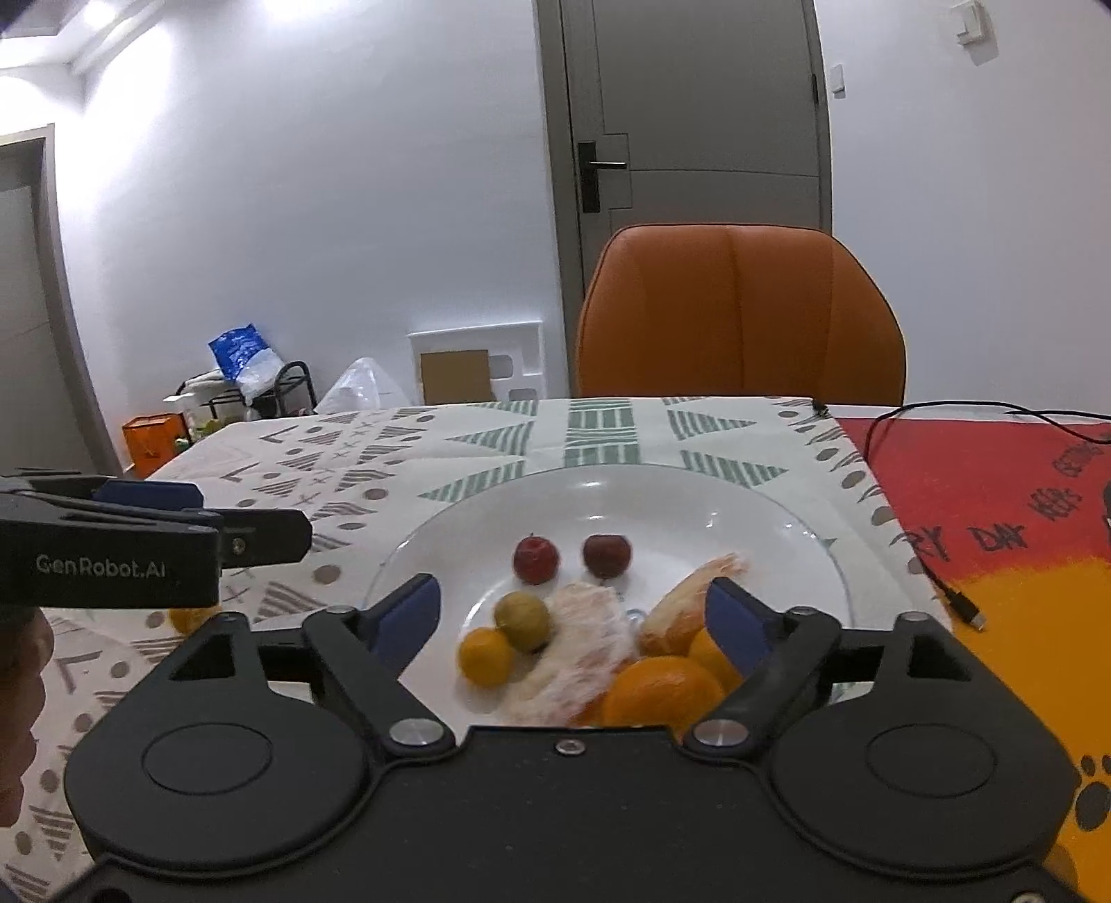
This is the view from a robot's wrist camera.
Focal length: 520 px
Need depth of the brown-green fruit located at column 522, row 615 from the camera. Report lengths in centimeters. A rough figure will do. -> 21 cm.
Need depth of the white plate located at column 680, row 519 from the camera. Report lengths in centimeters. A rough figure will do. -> 27 cm.
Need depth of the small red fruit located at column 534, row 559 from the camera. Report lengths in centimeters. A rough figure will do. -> 26 cm.
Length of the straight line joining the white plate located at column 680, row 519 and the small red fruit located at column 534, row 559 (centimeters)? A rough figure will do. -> 8 cm.
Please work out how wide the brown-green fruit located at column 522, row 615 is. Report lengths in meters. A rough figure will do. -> 0.02 m.
